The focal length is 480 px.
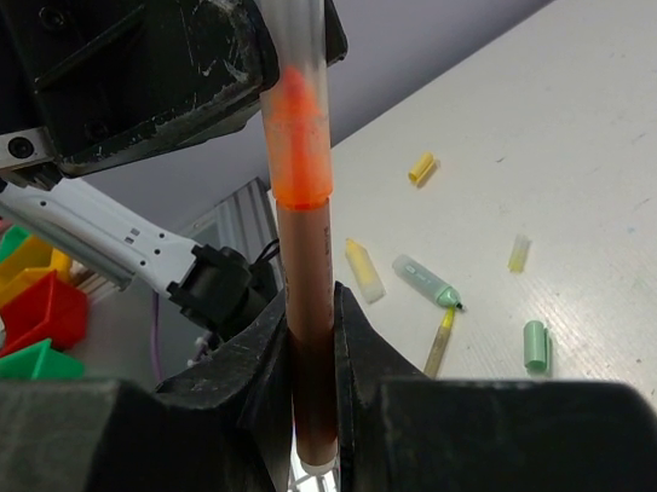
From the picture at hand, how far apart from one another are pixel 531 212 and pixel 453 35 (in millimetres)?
370

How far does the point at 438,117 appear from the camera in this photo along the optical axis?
67.5 centimetres

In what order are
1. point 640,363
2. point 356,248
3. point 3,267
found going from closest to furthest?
point 640,363 < point 356,248 < point 3,267

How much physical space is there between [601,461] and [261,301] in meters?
0.567

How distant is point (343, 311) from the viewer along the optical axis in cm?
11.8

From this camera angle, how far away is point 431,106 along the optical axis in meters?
0.695

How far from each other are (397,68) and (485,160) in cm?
25.5

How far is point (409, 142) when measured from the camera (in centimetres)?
67.9

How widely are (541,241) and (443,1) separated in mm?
419

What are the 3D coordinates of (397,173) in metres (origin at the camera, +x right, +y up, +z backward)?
(0.095, 0.100, -0.656)

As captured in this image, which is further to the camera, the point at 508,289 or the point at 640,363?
the point at 508,289

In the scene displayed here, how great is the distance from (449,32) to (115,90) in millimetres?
722

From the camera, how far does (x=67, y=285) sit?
0.852m

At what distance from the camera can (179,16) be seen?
0.085m

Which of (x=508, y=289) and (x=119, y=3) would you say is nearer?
(x=119, y=3)

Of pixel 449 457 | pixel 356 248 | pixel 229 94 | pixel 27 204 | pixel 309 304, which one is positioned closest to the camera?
pixel 449 457

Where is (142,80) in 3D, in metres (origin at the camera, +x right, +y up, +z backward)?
(-0.042, 0.037, -0.106)

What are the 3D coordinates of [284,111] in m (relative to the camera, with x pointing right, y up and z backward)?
(-0.008, 0.024, -0.083)

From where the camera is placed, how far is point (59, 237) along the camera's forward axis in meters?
0.484

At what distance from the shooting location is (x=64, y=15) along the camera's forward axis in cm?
12.3

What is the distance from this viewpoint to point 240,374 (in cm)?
8.2

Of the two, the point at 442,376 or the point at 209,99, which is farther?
the point at 442,376

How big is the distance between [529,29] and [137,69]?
2.363 ft
